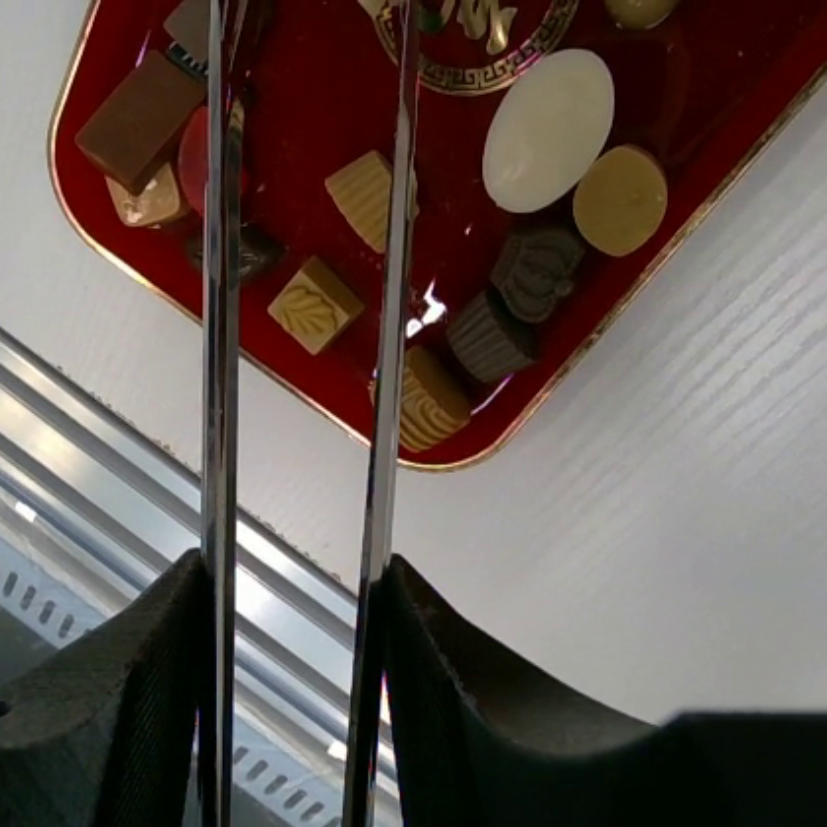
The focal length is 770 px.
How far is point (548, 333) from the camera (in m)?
0.217
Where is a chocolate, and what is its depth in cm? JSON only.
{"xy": [132, 132], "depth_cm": 21.7}
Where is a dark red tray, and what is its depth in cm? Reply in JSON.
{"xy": [709, 83], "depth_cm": 18.6}
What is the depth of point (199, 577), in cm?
12.6
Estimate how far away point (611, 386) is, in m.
0.229
